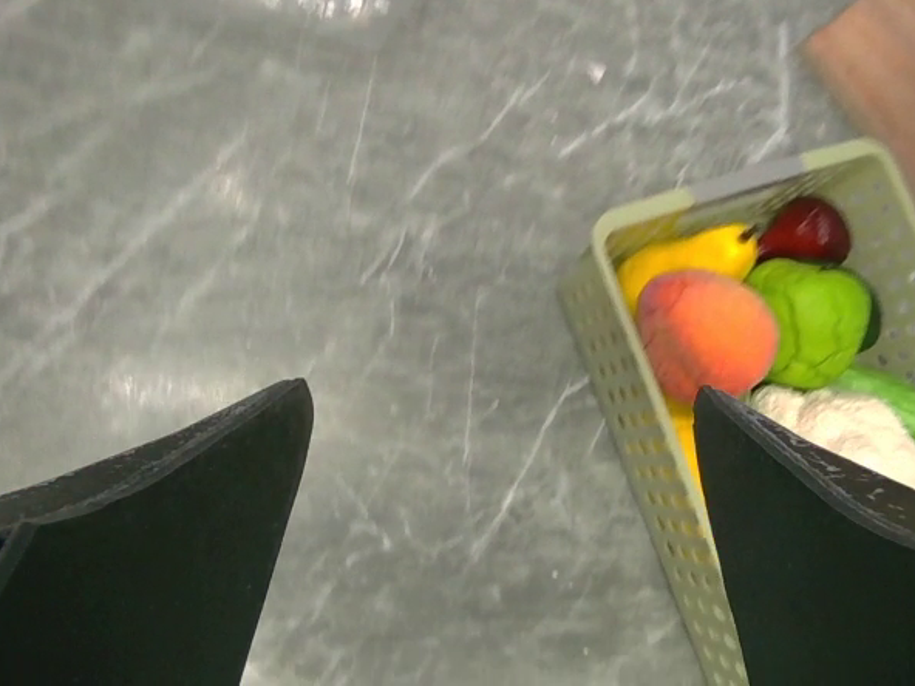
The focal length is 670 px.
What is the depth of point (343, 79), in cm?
38.8
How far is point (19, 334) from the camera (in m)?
0.31
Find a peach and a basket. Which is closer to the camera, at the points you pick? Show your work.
Peach: pixel (710, 334), depth ≈ 29.1 cm
Basket: pixel (846, 172), depth ≈ 40.6 cm
Comparison: 29.1 < 40.6
Answer: peach
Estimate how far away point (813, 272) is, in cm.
33.4
